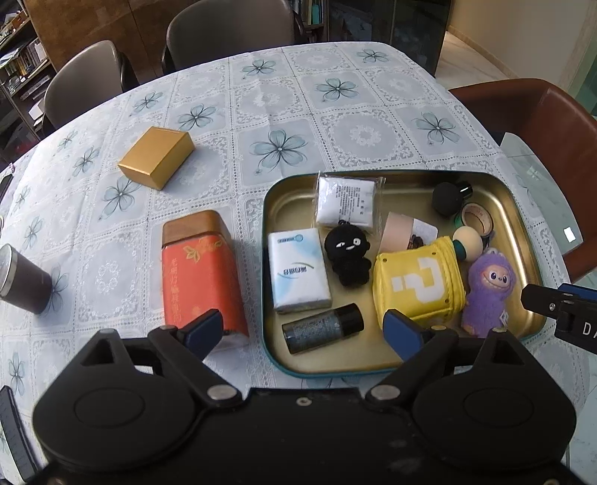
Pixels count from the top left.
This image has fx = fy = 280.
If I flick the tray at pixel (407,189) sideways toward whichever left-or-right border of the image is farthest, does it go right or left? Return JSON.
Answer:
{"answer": "left"}
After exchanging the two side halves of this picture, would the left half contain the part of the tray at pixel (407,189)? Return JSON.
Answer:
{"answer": "yes"}
